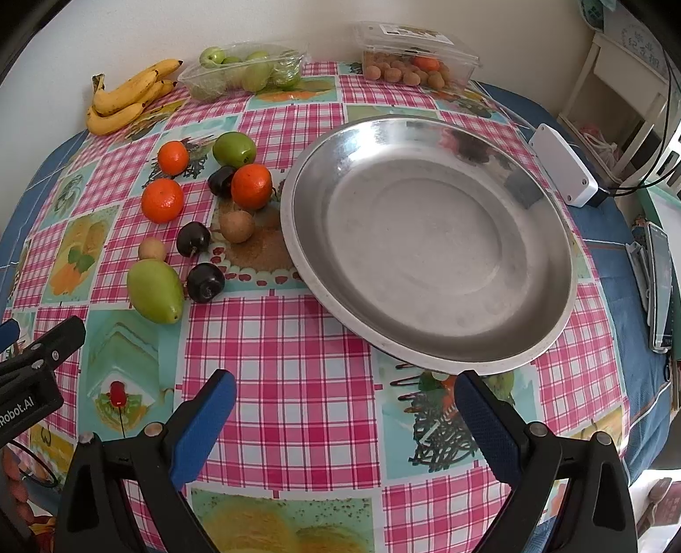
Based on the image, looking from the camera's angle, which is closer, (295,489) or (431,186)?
(295,489)

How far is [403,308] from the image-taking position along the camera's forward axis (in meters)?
0.174

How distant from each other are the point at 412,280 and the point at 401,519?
16.0 centimetres

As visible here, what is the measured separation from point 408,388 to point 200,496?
15.3 cm

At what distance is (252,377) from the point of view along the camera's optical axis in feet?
0.498

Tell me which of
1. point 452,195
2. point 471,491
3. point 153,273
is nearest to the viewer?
point 471,491

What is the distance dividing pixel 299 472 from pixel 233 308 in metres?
0.114

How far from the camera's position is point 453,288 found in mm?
183

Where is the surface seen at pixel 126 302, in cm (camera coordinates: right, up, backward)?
(-17.8, -1.7, -17.2)

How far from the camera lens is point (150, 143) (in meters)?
0.271

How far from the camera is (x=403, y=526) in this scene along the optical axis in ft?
0.347

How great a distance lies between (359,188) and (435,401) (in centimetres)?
17.4

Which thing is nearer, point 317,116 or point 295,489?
point 295,489

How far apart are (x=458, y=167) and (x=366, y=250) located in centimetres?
14.2

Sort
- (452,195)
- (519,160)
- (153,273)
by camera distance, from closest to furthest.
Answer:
(153,273) < (452,195) < (519,160)

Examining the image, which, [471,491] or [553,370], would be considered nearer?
[471,491]

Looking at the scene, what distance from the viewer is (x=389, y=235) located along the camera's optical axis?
202 mm

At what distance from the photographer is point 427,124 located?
0.228m

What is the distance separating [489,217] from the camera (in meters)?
0.216

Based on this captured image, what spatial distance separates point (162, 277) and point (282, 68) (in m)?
0.310

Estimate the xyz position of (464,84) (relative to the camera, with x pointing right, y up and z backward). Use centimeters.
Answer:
(19.7, 31.7, -32.4)

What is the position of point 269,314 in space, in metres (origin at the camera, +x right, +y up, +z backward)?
(-0.046, -0.025, -0.172)

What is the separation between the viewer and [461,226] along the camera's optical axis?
0.209 metres
